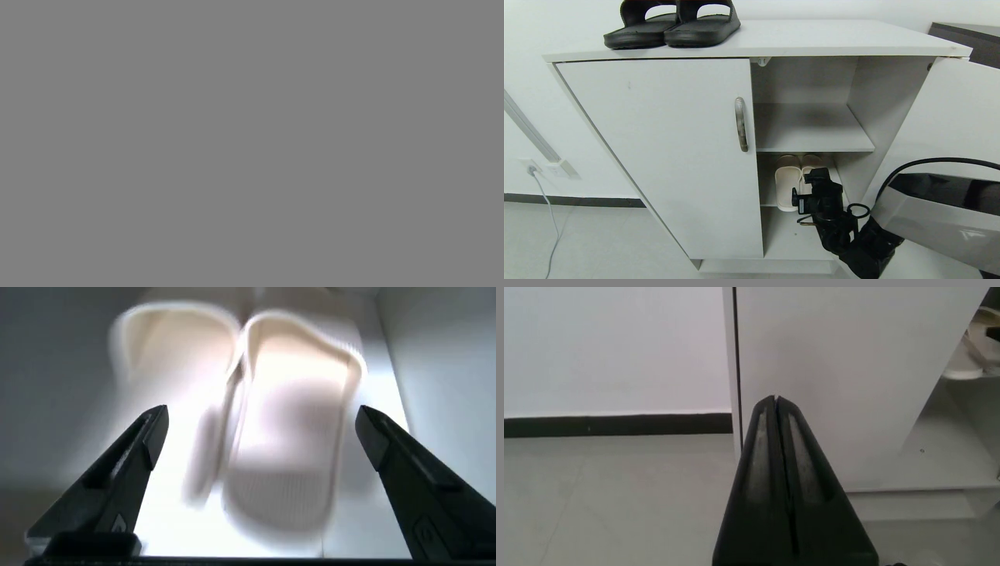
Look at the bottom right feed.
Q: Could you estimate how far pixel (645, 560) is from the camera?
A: Around 50.2cm.
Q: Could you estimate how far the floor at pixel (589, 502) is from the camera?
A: Around 55.9cm.
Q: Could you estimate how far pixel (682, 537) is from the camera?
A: Around 52.2cm.
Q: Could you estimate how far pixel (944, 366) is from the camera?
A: Around 28.6cm.
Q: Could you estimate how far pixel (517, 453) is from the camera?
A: Around 62.1cm.
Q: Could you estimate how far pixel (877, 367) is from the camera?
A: Around 28.3cm.
